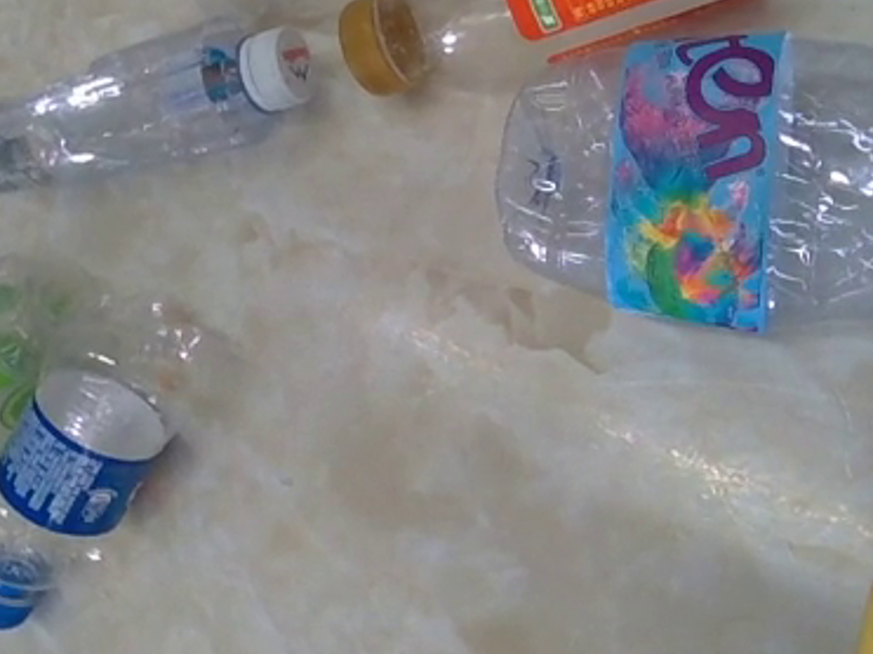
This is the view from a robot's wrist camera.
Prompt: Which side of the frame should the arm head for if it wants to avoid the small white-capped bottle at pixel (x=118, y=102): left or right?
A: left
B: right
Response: B: right

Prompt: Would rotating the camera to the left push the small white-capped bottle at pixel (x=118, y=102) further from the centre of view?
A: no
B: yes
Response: A: no

